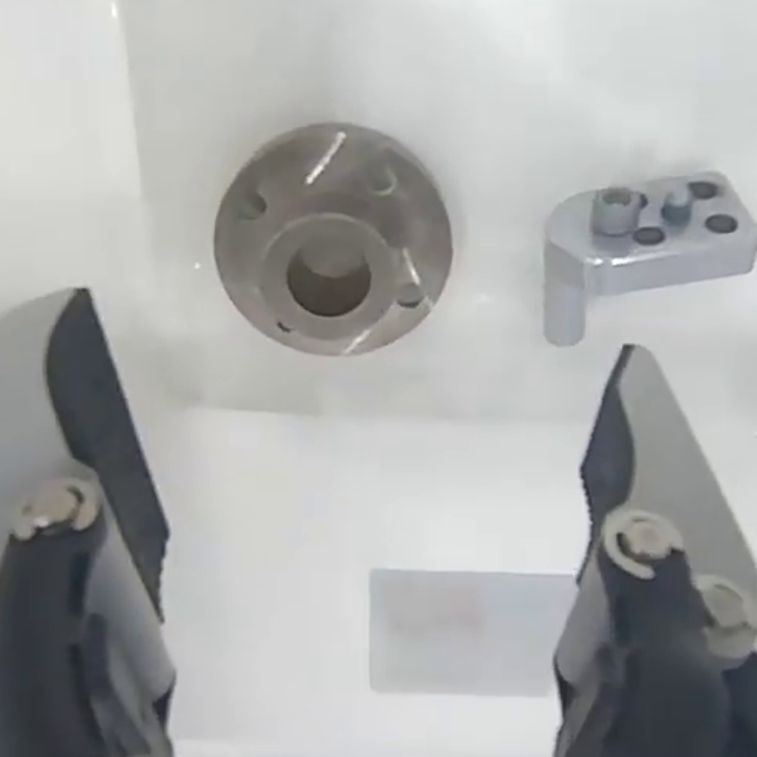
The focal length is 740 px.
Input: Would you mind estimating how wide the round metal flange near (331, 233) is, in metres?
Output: 0.052 metres
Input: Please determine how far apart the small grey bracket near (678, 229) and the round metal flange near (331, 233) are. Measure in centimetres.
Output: 7.2 centimetres
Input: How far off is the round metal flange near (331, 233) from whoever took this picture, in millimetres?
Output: 163 millimetres
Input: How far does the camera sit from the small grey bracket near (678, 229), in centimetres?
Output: 15.1 centimetres
